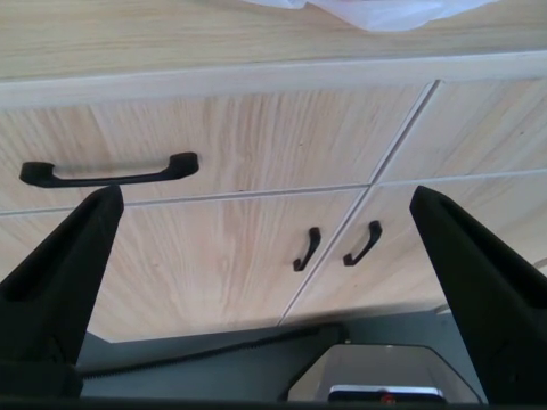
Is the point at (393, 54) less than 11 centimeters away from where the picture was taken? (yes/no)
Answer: no
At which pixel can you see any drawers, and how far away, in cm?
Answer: (219, 148), 27.6 centimeters
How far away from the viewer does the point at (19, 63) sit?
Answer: 19.5 centimeters
